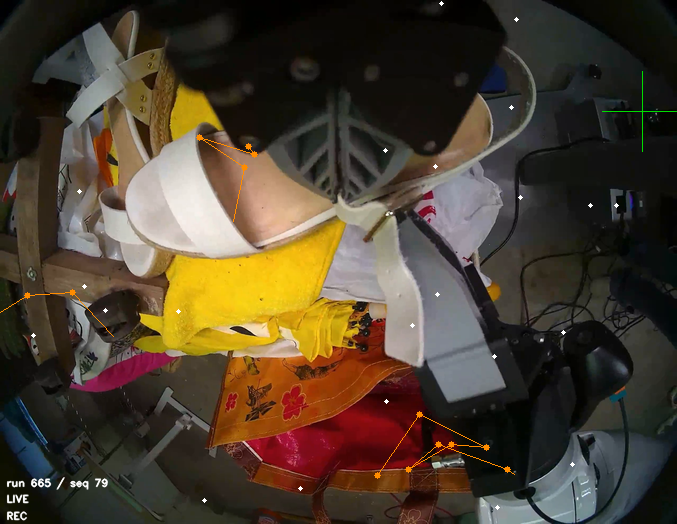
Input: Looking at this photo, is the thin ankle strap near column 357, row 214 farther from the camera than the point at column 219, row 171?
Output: no
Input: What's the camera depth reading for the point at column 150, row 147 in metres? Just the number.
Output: 0.205
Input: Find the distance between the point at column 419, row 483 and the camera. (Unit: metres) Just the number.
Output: 0.275
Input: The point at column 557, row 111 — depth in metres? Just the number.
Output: 0.715
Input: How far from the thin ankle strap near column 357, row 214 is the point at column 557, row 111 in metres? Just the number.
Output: 1.079
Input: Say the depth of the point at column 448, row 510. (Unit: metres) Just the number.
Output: 1.594
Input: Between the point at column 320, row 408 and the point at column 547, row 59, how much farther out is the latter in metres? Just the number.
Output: 0.439
